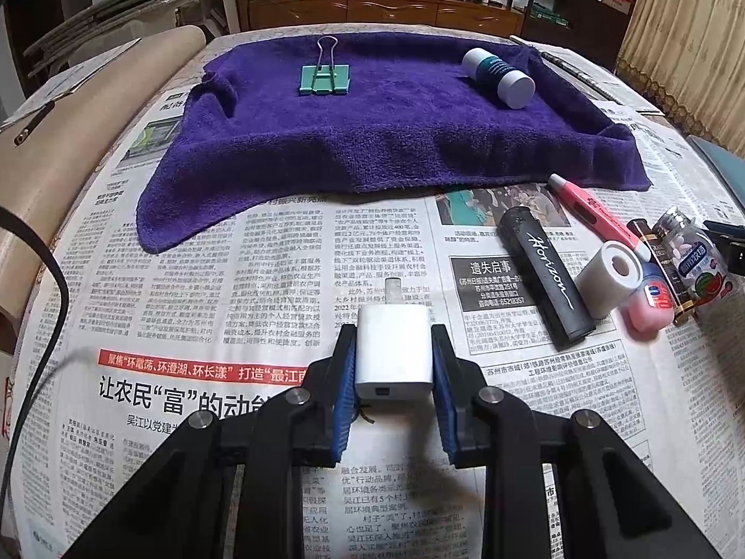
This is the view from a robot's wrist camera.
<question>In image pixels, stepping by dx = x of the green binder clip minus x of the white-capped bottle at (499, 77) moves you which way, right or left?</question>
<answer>left</answer>
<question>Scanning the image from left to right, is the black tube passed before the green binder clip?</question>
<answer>no</answer>
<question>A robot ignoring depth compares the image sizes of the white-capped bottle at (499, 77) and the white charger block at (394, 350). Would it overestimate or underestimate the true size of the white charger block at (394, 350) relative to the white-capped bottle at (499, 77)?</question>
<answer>overestimate</answer>
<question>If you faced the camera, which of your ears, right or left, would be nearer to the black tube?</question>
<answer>left</answer>
